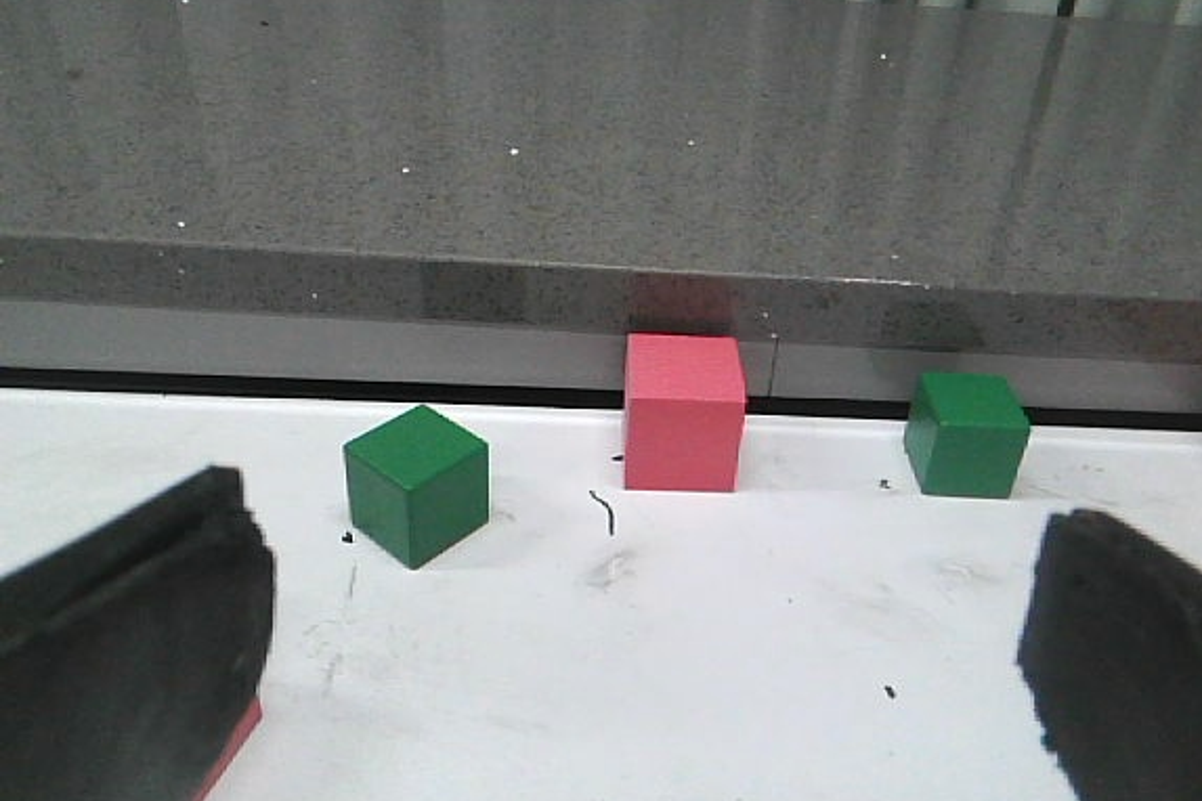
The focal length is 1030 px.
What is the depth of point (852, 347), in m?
0.584
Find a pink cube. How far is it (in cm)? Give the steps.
Position in the image: (682, 378)
Edge pixels: (685, 336), (685, 489)
Span in pixels = 489 - 336 = 153 px
Real span ~ 8.1 cm
Distance = focal length * real span / span in pixels = 1030 * 8.1 / 153 = 54.5 cm
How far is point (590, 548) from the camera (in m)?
0.500
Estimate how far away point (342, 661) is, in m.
0.434
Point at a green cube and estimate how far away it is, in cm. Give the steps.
Position in the image: (416, 472)
Edge pixels: (353, 521), (487, 448)
Span in pixels = sqrt((487 - 353)**2 + (521 - 448)**2) = 153 px
Real span ~ 7.4 cm
Distance = focal length * real span / span in pixels = 1030 * 7.4 / 153 = 49.8 cm
